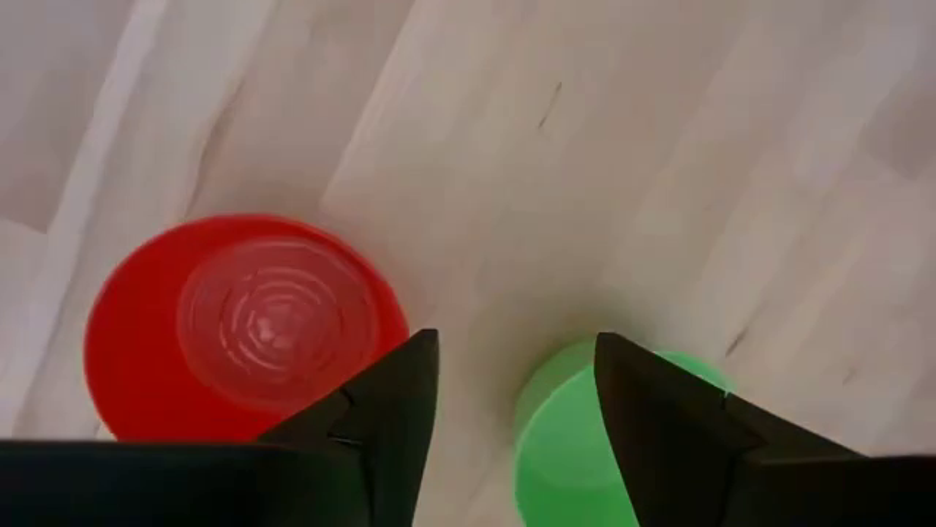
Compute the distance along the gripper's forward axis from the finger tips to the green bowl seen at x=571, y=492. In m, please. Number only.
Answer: 0.122
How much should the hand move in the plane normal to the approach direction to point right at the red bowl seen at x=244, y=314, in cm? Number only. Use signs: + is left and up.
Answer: [11.6, -3.9]
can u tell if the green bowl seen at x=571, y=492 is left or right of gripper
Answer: right
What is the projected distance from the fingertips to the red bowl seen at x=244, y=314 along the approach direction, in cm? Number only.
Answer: 10.2
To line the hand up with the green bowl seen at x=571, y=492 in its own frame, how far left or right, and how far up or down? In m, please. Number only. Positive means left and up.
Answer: [-0.048, -0.165]
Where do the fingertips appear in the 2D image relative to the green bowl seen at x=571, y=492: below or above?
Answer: above
